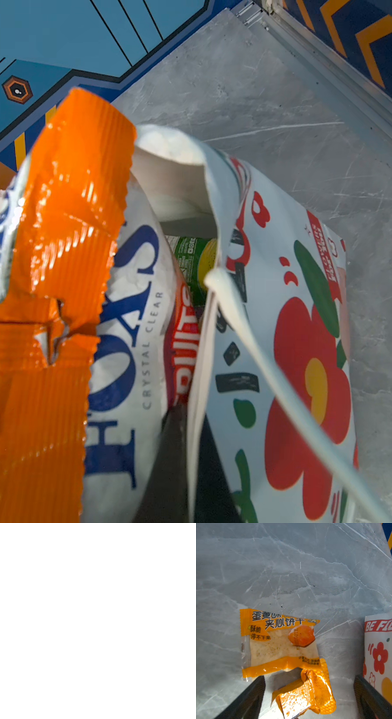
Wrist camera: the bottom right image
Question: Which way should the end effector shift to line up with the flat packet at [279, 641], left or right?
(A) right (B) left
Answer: B

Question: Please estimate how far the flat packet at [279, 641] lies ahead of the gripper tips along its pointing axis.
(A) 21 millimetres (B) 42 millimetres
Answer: B

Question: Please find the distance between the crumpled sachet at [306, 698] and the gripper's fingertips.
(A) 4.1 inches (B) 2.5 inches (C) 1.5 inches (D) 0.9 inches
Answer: B

